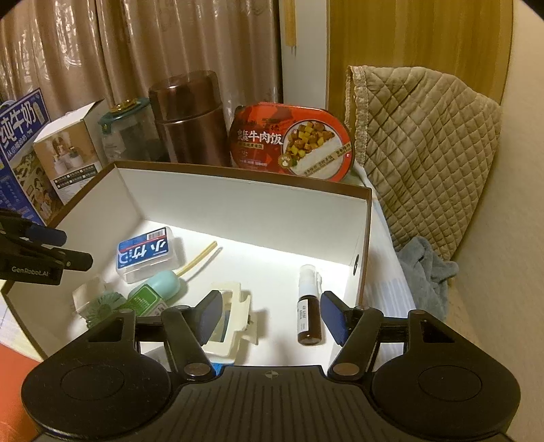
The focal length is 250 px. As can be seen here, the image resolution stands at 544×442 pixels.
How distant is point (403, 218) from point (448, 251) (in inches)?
9.47

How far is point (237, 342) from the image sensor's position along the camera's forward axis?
0.223 metres

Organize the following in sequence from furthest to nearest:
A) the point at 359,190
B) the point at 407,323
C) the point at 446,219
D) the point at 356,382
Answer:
the point at 446,219, the point at 359,190, the point at 407,323, the point at 356,382

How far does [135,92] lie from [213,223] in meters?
1.211

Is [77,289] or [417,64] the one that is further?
[417,64]

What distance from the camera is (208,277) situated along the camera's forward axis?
1.005ft

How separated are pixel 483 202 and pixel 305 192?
667 mm

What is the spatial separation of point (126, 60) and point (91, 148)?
1001mm

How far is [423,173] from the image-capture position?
1.568ft

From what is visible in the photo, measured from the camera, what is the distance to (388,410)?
0.041 meters

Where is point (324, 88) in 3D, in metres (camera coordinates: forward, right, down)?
(0.444, 0.106, -0.295)

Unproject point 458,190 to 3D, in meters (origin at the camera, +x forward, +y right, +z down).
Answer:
(0.497, 0.461, -0.112)

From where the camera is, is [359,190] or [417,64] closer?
[359,190]

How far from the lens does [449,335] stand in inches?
2.50

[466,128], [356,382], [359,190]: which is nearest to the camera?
[356,382]

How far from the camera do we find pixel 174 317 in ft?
0.280

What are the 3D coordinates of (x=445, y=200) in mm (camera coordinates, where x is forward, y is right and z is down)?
(519, 430, -87)

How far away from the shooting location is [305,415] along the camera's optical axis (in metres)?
0.042

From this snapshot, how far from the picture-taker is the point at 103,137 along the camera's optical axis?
34.9 centimetres

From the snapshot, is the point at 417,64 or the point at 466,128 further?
the point at 466,128

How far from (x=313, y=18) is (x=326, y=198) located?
1.512 ft

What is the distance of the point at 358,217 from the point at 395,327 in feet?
0.562

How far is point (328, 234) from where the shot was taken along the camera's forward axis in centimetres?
27.2
